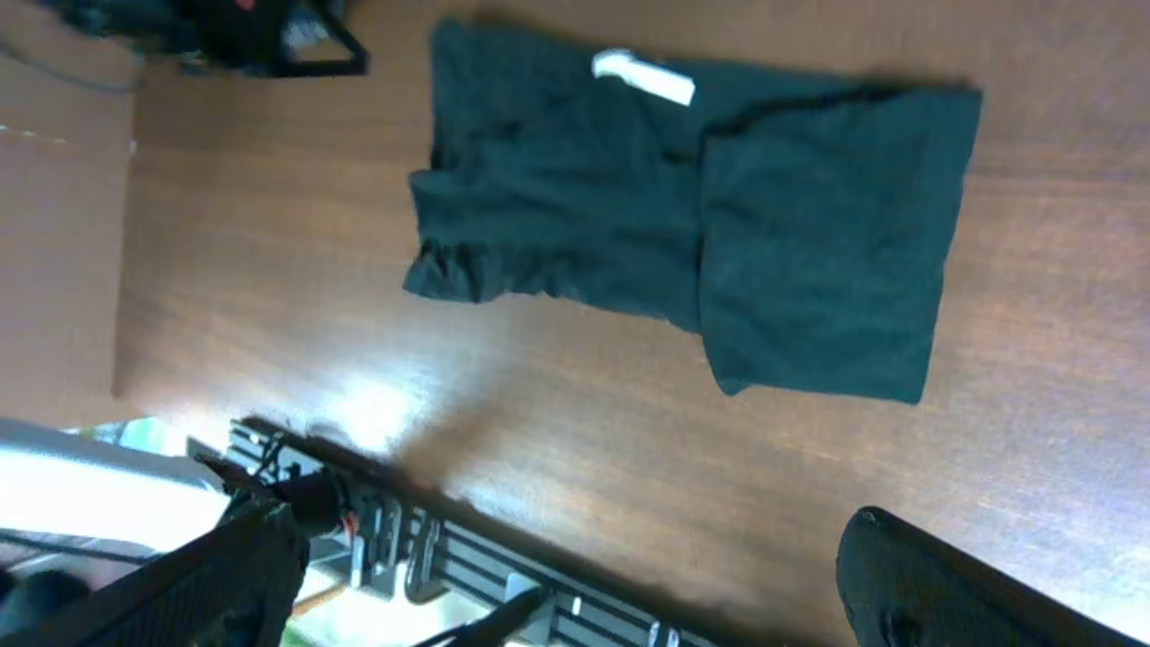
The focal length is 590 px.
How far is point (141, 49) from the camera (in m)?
0.327
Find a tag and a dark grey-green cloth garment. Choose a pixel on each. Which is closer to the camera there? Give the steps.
Tag: at (660, 81), depth ≈ 42.1 cm
Dark grey-green cloth garment: at (741, 214), depth ≈ 37.8 cm
Depths: 37.8 < 42.1
Closer to the camera: dark grey-green cloth garment
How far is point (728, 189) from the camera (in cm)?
38.7
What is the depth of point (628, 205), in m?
0.425
